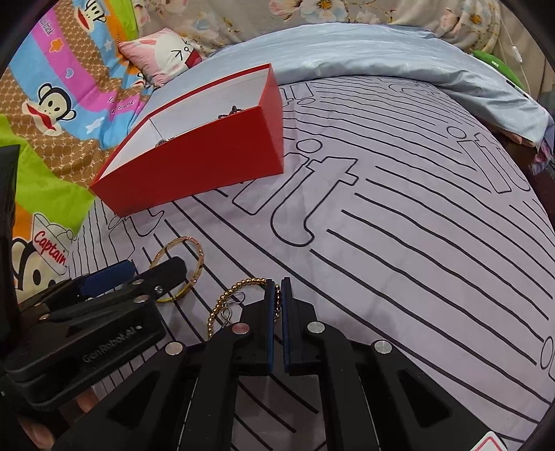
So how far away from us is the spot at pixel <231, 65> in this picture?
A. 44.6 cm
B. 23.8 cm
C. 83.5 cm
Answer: A. 44.6 cm
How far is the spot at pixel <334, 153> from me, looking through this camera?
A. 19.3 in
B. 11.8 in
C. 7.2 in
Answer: C. 7.2 in
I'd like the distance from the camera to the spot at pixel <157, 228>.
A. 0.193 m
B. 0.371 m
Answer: A. 0.193 m
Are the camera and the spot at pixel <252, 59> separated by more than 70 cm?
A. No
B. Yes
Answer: A. No
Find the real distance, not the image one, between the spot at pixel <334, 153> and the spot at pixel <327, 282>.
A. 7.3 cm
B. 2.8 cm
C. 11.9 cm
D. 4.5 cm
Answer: C. 11.9 cm
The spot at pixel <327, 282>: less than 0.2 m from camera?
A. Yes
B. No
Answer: A. Yes
